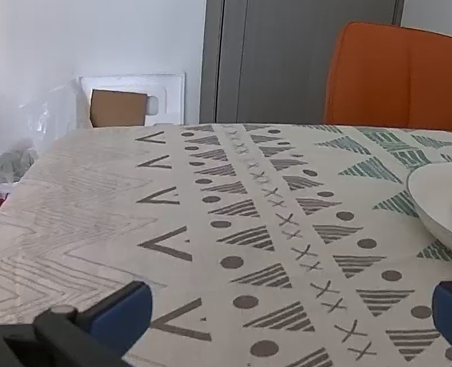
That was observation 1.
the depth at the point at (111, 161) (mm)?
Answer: It's roughly 505 mm from the lens.
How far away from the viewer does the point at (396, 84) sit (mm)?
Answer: 902 mm from the camera.
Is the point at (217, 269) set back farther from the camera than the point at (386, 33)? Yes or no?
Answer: no
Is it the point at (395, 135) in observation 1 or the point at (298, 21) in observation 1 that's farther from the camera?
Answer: I'd go with the point at (298, 21) in observation 1.
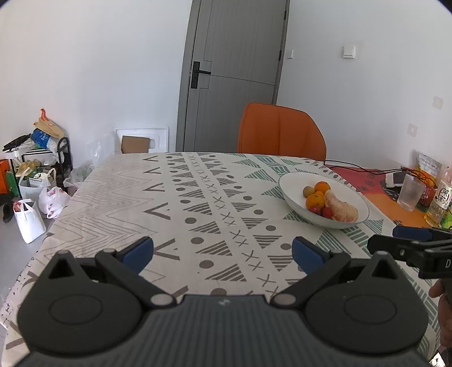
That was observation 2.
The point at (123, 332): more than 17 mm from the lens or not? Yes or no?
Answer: yes
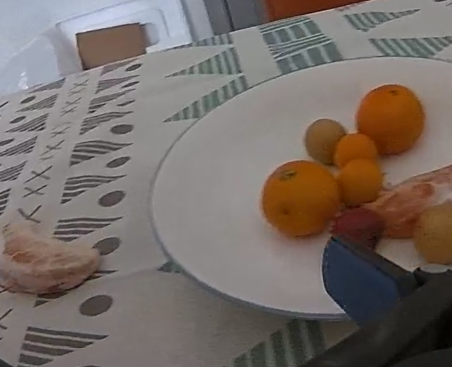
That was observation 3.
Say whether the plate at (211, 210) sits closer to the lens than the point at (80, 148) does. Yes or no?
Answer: yes
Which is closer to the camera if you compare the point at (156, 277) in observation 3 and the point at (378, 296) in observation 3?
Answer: I'd say the point at (378, 296) in observation 3.
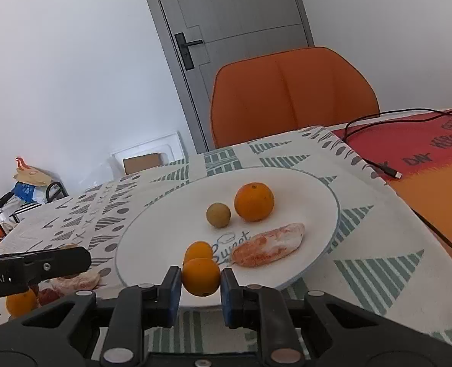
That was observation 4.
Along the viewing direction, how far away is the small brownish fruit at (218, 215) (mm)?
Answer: I'd say 296 mm.
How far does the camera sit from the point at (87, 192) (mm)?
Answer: Its depth is about 557 mm.
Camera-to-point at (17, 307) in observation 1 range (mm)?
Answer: Its depth is about 276 mm.
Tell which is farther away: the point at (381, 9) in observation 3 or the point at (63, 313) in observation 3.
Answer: It would be the point at (381, 9) in observation 3.
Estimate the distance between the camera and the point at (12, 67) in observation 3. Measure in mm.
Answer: Close to 1649 mm.
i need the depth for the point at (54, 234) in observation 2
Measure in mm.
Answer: It's about 236 mm away.
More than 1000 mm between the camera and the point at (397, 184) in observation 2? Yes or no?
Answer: no
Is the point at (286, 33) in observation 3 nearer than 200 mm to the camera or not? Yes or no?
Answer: no
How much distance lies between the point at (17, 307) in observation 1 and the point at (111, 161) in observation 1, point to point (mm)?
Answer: I'd say 257 mm.
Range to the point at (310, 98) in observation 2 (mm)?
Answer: Maybe 1379 mm.
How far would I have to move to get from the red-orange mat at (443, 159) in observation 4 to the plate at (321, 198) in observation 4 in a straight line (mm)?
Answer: Looks like 242 mm.
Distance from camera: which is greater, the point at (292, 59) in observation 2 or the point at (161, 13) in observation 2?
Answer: The point at (292, 59) in observation 2 is further away.
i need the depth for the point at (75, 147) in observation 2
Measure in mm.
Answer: The depth is 1505 mm.
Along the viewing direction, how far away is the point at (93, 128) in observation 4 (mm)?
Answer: 1697 mm or so.
